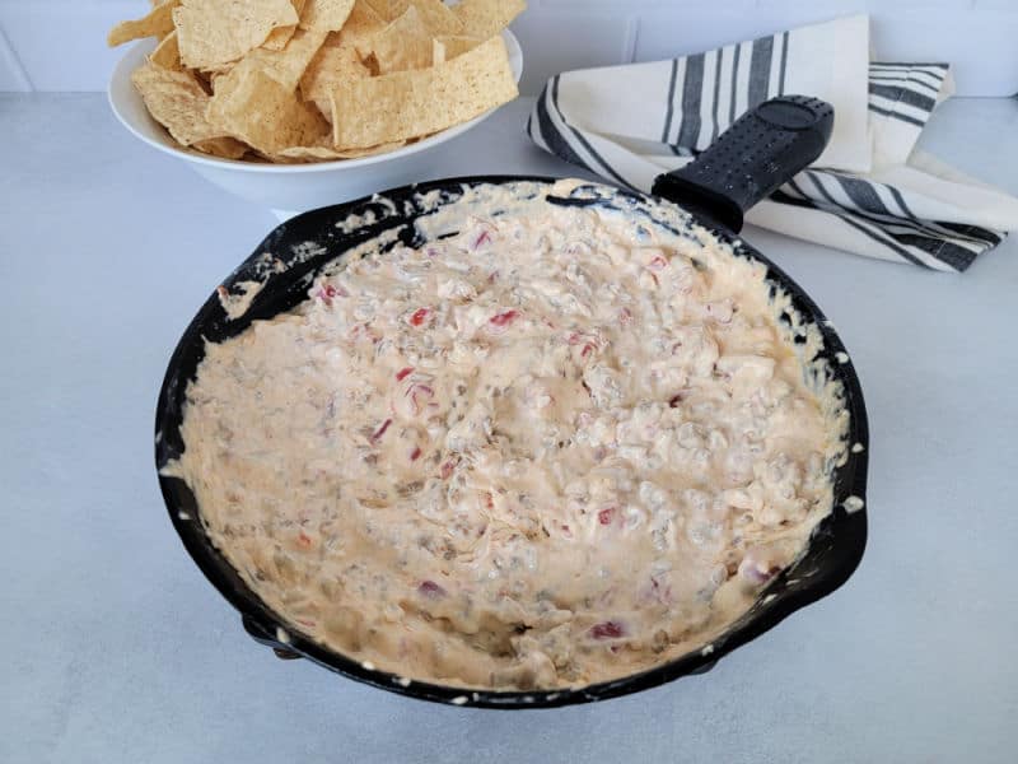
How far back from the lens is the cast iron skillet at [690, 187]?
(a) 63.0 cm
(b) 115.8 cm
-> (a) 63.0 cm
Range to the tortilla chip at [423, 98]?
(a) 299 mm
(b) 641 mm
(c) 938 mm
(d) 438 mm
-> (b) 641 mm
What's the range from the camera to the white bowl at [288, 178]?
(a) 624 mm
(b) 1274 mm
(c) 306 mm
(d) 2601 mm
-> (a) 624 mm
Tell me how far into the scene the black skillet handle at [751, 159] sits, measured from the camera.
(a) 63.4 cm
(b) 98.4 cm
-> (a) 63.4 cm
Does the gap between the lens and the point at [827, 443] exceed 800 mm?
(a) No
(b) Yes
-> (a) No
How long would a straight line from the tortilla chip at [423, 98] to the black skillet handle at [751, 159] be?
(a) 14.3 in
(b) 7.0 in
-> (b) 7.0 in
